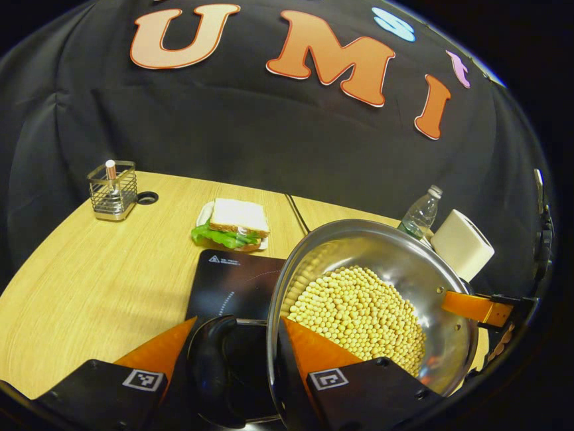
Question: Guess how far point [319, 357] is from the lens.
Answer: 8.8 cm

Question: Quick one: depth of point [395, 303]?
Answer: 22.6 cm

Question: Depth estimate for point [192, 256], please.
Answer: 30.8 cm

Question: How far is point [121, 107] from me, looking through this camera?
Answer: 40.2 cm

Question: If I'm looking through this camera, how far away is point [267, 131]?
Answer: 53.4 cm

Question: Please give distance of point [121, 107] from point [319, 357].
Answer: 73.2 cm

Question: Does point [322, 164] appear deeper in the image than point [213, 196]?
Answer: Yes

